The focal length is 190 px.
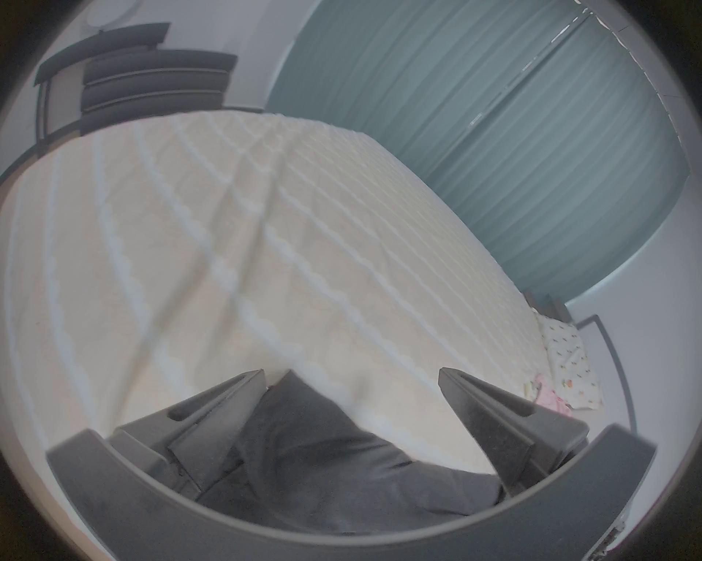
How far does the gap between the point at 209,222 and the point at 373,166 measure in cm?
60.4

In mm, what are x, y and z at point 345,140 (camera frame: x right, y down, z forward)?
(-18, -553, 644)

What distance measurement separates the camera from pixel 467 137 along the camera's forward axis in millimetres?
961

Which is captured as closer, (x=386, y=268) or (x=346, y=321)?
(x=346, y=321)

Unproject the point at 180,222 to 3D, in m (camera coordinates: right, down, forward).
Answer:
(-0.176, -0.061, 0.152)

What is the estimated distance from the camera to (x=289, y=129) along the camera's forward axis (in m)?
0.430

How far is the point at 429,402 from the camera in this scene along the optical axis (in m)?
0.201

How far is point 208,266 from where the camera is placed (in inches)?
5.83

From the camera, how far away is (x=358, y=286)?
242 millimetres

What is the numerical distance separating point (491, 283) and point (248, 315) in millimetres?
805

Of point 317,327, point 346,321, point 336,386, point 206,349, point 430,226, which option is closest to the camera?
point 206,349

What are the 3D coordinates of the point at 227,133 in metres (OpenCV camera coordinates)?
(-0.246, -0.296, 0.281)

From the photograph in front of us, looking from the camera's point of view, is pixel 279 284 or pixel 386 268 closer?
pixel 279 284

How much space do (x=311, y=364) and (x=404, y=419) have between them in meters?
0.121

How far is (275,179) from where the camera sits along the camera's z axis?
0.264 m

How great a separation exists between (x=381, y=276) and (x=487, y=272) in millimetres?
665

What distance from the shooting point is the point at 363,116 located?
1204 mm

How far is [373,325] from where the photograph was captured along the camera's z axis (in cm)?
22.0

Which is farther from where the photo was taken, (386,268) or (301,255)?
(386,268)

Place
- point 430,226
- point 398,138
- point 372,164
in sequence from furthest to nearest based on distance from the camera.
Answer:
point 398,138 > point 372,164 > point 430,226

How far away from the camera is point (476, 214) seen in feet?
3.905

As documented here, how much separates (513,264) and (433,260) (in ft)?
4.490

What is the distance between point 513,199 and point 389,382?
5.008 feet
